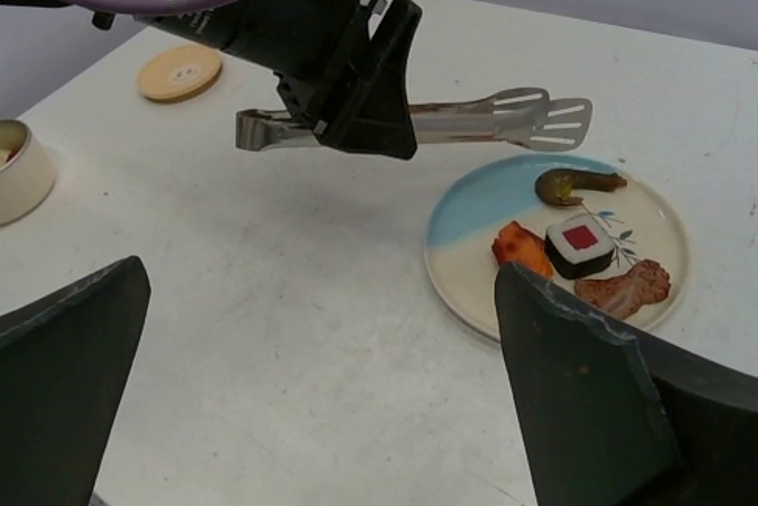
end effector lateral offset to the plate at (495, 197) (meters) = 0.140 right
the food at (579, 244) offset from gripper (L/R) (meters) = 0.185 right
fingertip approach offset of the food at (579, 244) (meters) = 0.194
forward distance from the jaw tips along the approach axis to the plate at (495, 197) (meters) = 0.275
